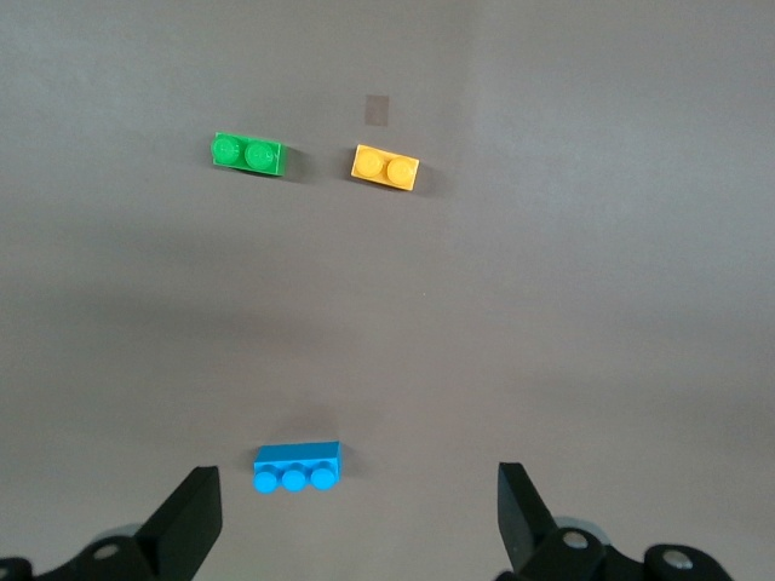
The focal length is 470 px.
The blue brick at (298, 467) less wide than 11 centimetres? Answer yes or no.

yes

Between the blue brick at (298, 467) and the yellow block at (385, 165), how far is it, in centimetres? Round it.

34 centimetres

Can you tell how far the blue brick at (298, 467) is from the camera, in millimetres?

523 millimetres

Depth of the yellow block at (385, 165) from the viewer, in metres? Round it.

0.46 metres

